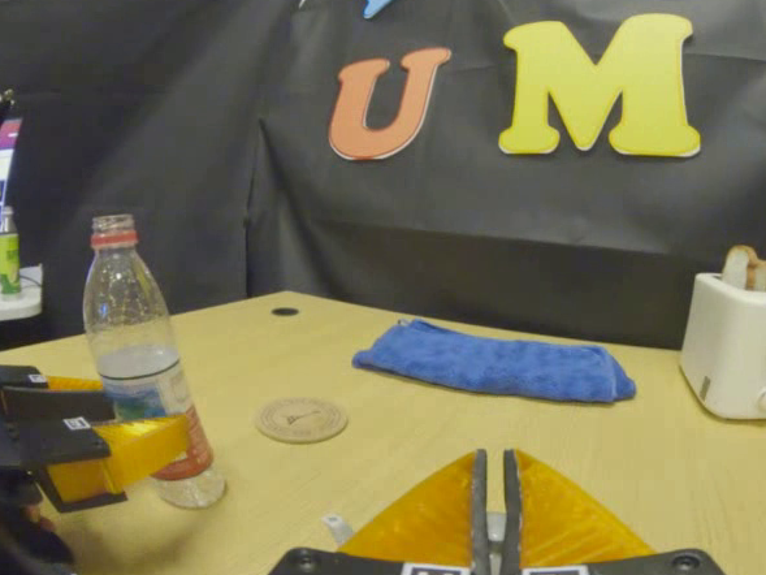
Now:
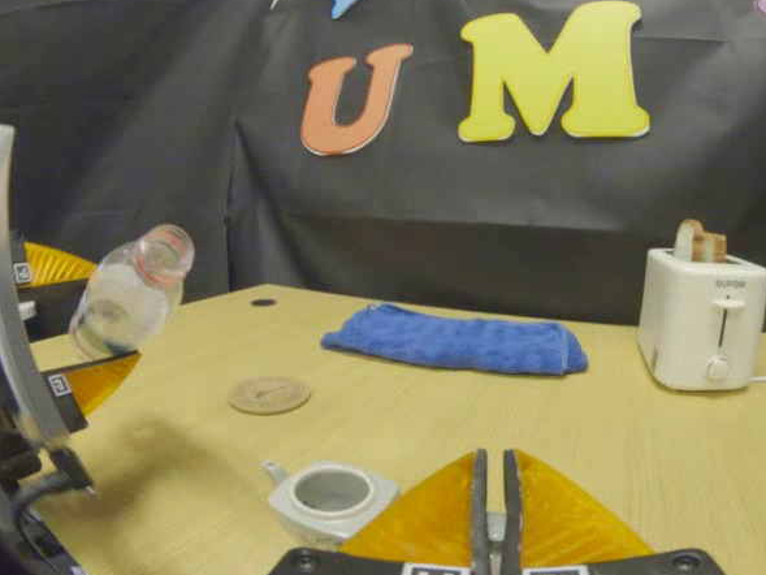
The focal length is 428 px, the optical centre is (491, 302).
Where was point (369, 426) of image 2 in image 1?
[418, 458]
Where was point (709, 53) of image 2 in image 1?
[760, 74]
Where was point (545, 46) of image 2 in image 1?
[593, 57]
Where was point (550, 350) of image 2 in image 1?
[598, 377]
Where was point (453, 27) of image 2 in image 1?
[495, 34]
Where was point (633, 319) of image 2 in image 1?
[676, 343]
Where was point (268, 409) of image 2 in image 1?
[303, 437]
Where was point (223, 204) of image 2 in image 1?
[243, 206]
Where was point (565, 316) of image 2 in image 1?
[605, 339]
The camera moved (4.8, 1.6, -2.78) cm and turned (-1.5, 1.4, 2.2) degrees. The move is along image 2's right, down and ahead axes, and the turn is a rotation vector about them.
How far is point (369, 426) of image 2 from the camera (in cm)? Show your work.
Same point in image 1: (418, 458)
Lens distortion: too large to triangulate
Estimated depth ≈ 37.6 cm
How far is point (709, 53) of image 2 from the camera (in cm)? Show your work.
Same point in image 1: (760, 74)
Lens distortion: too large to triangulate
Estimated depth ≈ 53.8 cm
